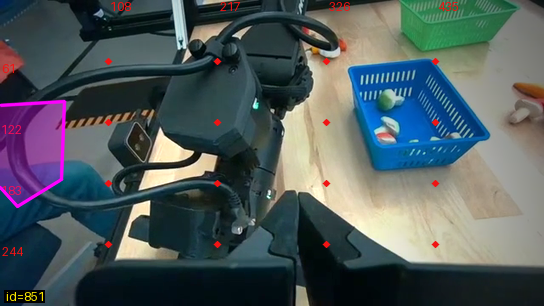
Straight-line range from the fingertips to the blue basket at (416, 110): 0.340m.
